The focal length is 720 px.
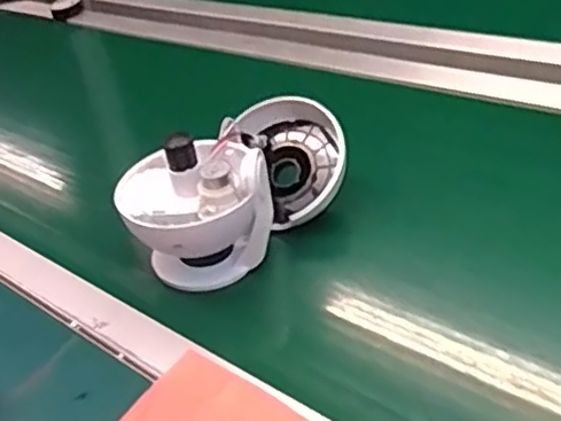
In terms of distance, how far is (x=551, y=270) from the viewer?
719 millimetres

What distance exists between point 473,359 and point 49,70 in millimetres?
996

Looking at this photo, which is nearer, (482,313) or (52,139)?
(482,313)

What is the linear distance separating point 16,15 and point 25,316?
2.688 feet

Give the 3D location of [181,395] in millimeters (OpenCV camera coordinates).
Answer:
(-66, 124, 475)

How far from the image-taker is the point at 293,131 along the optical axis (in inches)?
26.45

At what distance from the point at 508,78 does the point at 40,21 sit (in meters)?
0.748

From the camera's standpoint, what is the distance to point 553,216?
2.437 ft

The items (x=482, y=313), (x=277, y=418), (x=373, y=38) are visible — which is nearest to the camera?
(x=277, y=418)

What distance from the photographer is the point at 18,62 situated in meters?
1.220

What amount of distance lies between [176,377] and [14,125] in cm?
96.9

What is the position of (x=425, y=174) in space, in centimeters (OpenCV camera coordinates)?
(16.1, -3.9, 86.7)

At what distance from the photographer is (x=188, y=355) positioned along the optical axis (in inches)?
19.86

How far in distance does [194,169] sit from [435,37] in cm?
42.2

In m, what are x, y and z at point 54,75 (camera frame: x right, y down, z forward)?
(-0.405, -0.244, 1.267)

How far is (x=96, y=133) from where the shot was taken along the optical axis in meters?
1.384

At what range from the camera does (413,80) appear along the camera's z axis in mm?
860

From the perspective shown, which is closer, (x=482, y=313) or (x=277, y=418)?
(x=277, y=418)

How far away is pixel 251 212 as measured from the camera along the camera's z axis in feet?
1.825

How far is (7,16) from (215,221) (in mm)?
911

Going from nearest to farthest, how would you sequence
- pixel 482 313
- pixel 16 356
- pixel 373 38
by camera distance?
pixel 16 356, pixel 482 313, pixel 373 38

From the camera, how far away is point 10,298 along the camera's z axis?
601 millimetres

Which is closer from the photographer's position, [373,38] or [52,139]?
[373,38]
